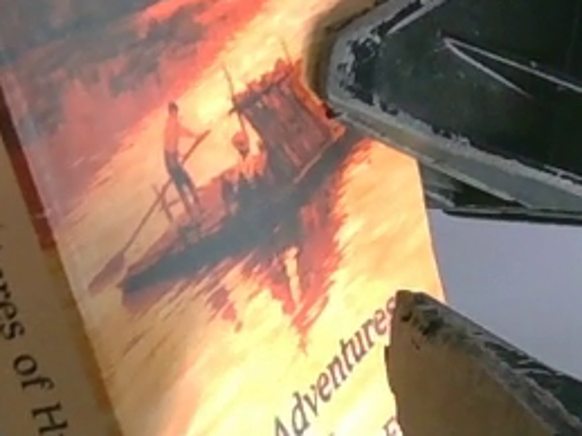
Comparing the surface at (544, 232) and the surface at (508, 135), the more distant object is the surface at (544, 232).
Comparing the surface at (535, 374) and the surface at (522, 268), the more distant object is the surface at (522, 268).
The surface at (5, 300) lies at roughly 12 cm from the camera.
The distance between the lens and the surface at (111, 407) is 12 cm.
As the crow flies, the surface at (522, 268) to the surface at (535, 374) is 73 cm.
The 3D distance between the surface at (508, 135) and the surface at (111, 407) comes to 12 cm.
